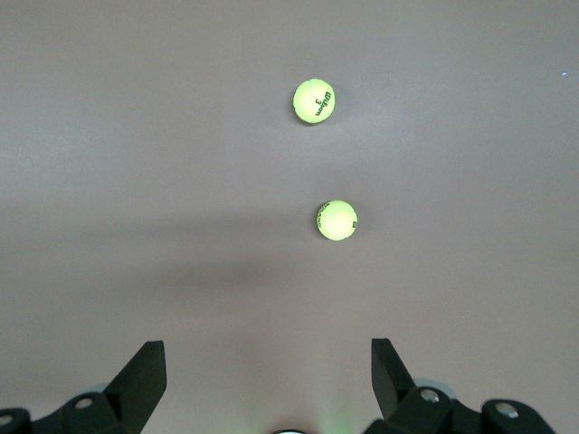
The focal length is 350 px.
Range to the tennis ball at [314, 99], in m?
0.544 meters

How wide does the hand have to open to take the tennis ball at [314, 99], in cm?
6.5 centimeters

